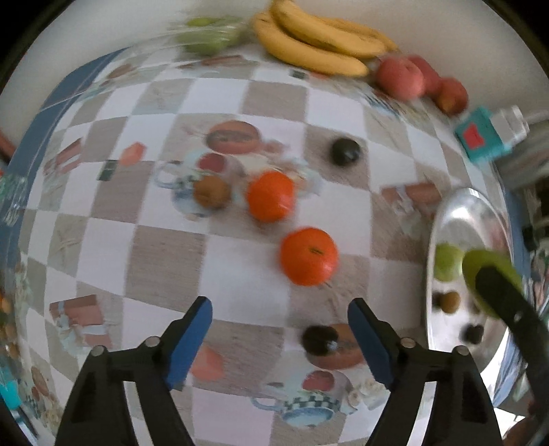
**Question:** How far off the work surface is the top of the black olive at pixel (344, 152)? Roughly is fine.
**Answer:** 2 cm

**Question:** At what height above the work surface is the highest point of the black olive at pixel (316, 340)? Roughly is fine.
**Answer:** 2 cm

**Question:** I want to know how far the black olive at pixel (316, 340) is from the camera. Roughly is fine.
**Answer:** 13 cm

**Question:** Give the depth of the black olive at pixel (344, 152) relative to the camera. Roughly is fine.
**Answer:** 16 cm

